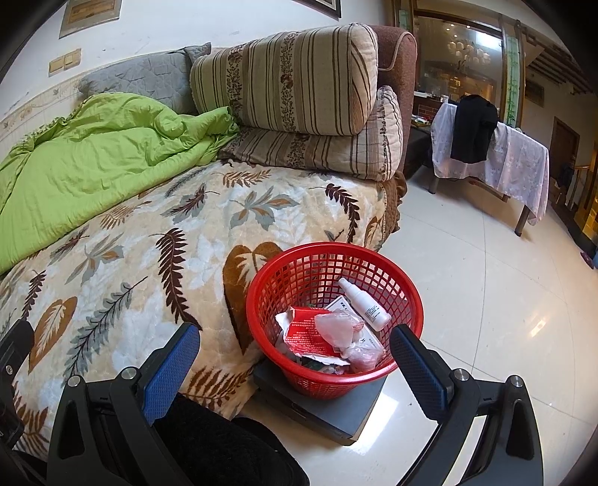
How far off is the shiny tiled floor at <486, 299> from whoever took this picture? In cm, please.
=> 75.8 centimetres
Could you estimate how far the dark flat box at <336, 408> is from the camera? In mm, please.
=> 315 millimetres
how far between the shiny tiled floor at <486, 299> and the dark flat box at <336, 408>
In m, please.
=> 0.914 metres
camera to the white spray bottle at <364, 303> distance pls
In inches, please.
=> 12.2 inches
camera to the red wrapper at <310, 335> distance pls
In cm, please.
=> 28.3 centimetres
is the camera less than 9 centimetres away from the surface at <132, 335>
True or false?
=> False
